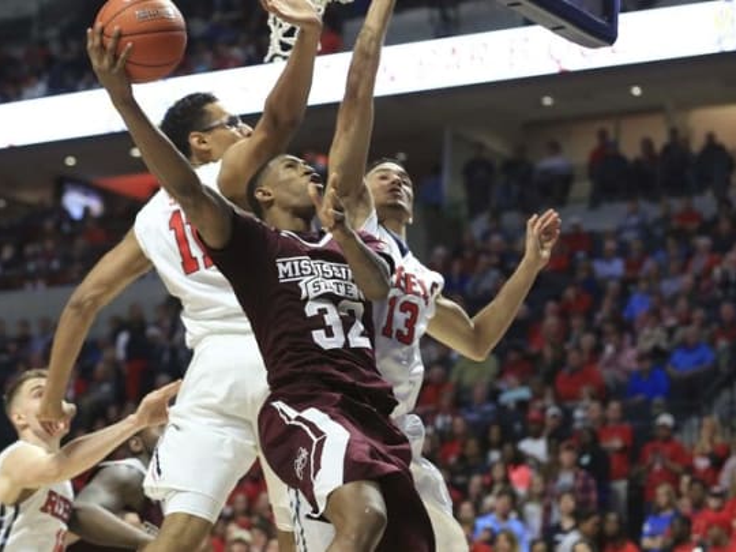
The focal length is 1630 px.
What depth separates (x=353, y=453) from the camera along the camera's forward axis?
177 inches

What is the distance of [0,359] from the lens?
1974 cm

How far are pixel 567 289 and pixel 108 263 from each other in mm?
11250

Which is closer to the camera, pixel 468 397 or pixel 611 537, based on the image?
pixel 611 537

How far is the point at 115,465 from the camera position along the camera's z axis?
22.0 feet

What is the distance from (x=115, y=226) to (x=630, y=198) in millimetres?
7299

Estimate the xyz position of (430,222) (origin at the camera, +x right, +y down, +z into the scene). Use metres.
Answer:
(0.77, -0.66, 20.35)

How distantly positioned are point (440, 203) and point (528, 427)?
23.3 feet

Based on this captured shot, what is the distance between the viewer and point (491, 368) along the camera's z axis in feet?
51.6

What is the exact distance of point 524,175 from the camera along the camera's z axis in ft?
63.6

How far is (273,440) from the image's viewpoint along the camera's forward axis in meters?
4.69

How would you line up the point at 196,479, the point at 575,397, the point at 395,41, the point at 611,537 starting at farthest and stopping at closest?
the point at 395,41, the point at 575,397, the point at 611,537, the point at 196,479

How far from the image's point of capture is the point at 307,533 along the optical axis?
15.7 ft

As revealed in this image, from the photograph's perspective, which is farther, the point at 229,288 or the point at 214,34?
the point at 214,34

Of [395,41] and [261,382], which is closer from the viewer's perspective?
[261,382]

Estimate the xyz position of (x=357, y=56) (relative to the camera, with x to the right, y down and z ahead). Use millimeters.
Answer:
(-33, -717, 5313)

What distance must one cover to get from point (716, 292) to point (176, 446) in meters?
11.1

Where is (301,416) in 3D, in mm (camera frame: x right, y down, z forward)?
(-188, 399, 4618)

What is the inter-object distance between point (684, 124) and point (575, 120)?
4.62 feet

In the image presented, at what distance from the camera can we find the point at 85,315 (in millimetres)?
5364

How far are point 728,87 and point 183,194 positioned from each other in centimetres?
1657

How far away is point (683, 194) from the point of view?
17955 millimetres

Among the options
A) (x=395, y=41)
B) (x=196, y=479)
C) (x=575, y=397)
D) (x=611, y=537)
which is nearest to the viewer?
(x=196, y=479)
